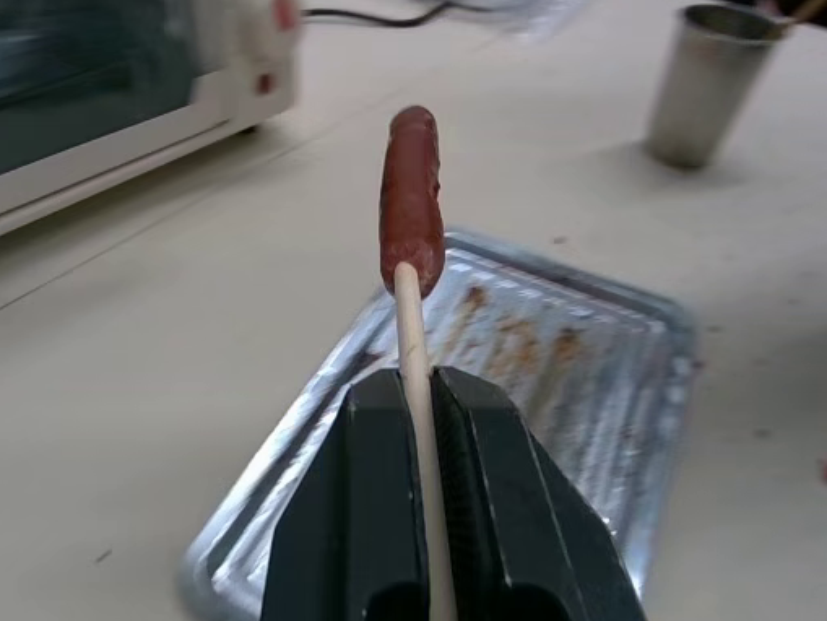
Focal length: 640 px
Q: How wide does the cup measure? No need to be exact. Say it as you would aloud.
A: five centimetres
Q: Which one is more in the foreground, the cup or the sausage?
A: the sausage
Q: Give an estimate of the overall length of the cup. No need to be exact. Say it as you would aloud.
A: ten centimetres
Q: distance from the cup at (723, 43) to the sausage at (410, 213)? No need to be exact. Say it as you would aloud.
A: thirty-five centimetres
